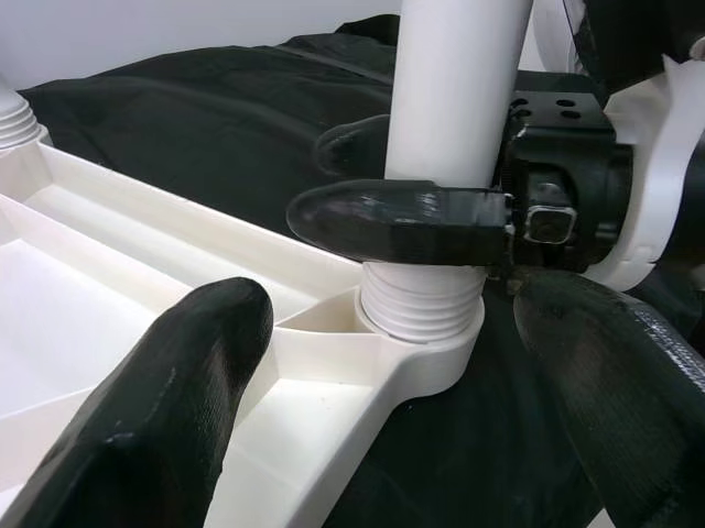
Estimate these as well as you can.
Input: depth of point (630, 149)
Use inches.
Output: Depth: 5.0 in.
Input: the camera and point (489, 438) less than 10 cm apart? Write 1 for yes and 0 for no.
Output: 0
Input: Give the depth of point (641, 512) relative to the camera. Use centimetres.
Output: Approximately 6.3 cm.
